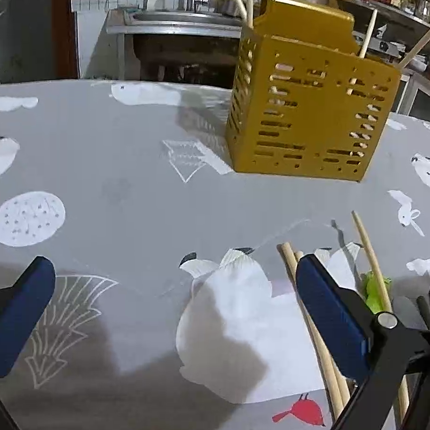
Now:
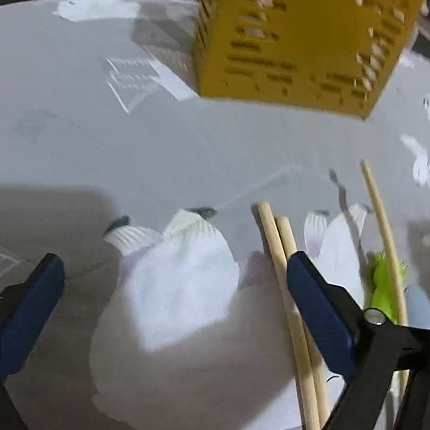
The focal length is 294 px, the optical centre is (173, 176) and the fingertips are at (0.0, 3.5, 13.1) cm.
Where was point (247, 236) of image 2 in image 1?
[275, 265]
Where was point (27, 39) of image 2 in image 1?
[92, 117]
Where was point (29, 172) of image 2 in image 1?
[118, 223]
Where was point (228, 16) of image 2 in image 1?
[256, 114]
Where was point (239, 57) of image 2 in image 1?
[264, 142]
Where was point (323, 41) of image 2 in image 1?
[323, 126]
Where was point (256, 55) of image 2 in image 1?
[276, 141]
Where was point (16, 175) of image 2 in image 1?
[108, 224]
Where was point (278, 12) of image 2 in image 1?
[291, 108]
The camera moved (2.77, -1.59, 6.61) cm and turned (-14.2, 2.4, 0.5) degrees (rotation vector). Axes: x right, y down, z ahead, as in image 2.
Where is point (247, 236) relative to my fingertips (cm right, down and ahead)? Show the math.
Match in image 1: (275, 265)
Lens distortion: too large to triangulate
Depth by eye ~ 13.4 cm
Right of the camera = (x - centre x) * depth / focal length = (247 - 173) * 13.4 / 294 = 3.4 cm
Down from the camera = (y - centre y) * depth / focal length = (236 - 176) * 13.4 / 294 = 2.7 cm
From the fingertips = (right, down, depth) - fingertips = (3.4, 2.7, 13.4) - (0.0, 3.5, 13.1) = (3.4, -0.8, 0.3) cm
Is that point where the fingertips would close? maybe
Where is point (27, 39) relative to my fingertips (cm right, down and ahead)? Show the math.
Match in image 1: (92, 117)
Lens distortion: too large to triangulate
Depth by eye ~ 22.9 cm
Right of the camera ~ -13.8 cm
Down from the camera ~ -13.0 cm
From the fingertips = (right, down, depth) - fingertips = (-13.8, -13.0, 22.9) - (0.0, 3.5, 13.1) = (-13.8, -16.5, 9.8) cm
Is that point where the fingertips would close? no
